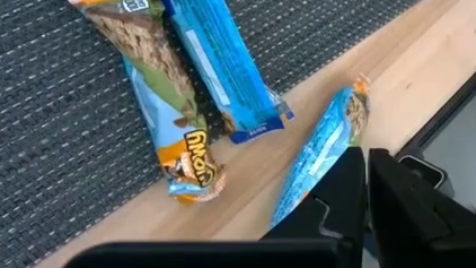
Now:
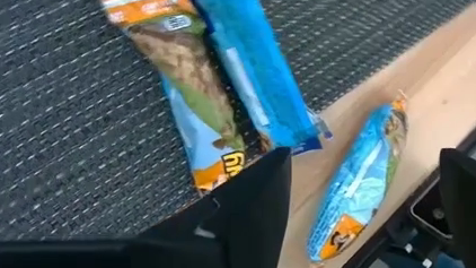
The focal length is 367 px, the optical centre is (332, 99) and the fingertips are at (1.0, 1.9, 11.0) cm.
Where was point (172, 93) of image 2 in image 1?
[133, 73]
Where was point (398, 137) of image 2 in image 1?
[359, 118]
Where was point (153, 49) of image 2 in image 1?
[112, 30]
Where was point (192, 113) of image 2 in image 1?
[152, 92]
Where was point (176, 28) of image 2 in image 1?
[134, 10]
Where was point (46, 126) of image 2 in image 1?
[6, 105]
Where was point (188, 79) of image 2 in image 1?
[148, 59]
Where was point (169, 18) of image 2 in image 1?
[127, 0]
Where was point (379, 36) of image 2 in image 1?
[341, 21]
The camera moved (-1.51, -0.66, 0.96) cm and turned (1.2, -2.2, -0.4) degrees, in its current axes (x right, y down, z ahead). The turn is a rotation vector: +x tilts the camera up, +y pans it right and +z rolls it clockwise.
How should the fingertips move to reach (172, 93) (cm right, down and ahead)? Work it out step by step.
Match in image 1: (133, 73)
Lens distortion: small
With the camera's turn undone = (133, 73) rotated by (-1.2, 2.2, 0.4) degrees = (151, 80)
Parallax in x = 151 − 172 = -21 px
Pixels from centre = 151 − 332 = -181 px
Depth = (focal length × move right − pixels from centre × move ahead) / parallax = (367 × (-1.51) − (-181) × 0.96) / (-21) = (-554.17 − (-173.76)) / (-21) = -380.41 / (-21) = 18.1 cm
Right of the camera = (x − centre x) × depth / focal length = (172 − 332) × 18.1 / 367 = -7.9 cm
Down from the camera = (y − centre y) × depth / focal length = (93 − 99) × 18.1 / 367 = -0.3 cm
From the fingertips = (right, down, depth) − fingertips = (-7.9, -0.3, 18.1) − (1.0, 1.9, 11.0) = (-8.9, -2.2, 7.1) cm
If I closed now, would that point be between the fingertips? no
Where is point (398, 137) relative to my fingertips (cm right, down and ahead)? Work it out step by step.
Match in image 1: (359, 118)
Lens distortion: small
With the camera's turn undone = (359, 118) rotated by (-1.2, 2.2, 0.4) degrees = (373, 126)
Parallax in x = 373 − 398 = -25 px
Pixels from centre = 373 − 332 = 41 px
Depth = (focal length × move right − pixels from centre × move ahead) / parallax = (367 × (-1.51) − 41 × 0.96) / (-25) = (-554.17 − 39.36) / (-25) = -593.53 / (-25) = 23.7 cm
Right of the camera = (x − centre x) × depth / focal length = (398 − 332) × 23.7 / 367 = 4.3 cm
Down from the camera = (y − centre y) × depth / focal length = (137 − 99) × 23.7 / 367 = 2.5 cm
From the fingertips = (right, down, depth) − fingertips = (4.3, 2.5, 23.7) − (1.0, 1.9, 11.0) = (3.3, 0.6, 12.7) cm
If I closed now, would that point be between the fingertips? no
